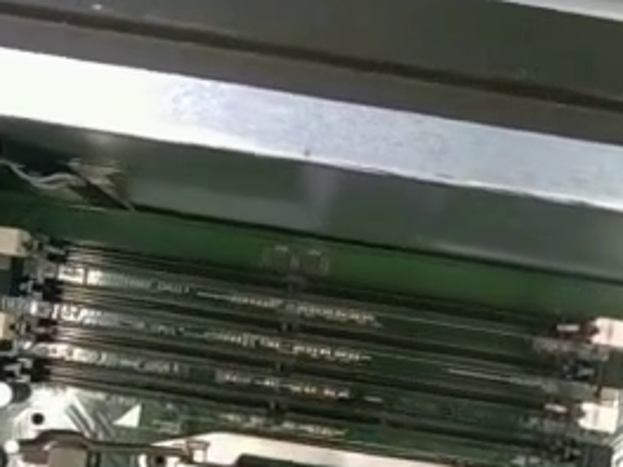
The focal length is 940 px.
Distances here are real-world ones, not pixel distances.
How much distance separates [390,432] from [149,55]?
0.532 feet

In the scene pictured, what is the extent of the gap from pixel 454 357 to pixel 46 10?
16.6 centimetres

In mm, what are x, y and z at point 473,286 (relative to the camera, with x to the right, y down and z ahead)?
(42, 14, 242)

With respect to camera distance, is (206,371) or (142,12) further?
(206,371)

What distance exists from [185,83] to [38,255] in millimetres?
149

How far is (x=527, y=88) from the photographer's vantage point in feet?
0.312

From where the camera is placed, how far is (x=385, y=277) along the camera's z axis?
0.797 ft

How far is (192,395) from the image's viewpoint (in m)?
0.240

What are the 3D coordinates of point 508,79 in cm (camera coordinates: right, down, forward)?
(2.0, -1.5, 9.5)

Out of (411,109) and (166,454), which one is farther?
(166,454)

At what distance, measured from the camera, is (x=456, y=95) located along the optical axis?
0.096 metres

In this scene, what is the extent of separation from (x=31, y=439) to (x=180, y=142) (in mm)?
167

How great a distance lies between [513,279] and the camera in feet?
0.775

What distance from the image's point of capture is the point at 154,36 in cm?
9.6

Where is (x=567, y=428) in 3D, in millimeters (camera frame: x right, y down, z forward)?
(65, 49, 231)

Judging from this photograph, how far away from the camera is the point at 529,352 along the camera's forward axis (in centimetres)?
23.9

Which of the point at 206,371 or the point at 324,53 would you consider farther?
the point at 206,371

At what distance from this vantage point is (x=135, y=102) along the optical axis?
0.314 feet

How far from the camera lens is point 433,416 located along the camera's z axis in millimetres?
238

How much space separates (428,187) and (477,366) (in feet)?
0.490

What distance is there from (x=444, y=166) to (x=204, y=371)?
15.6 cm
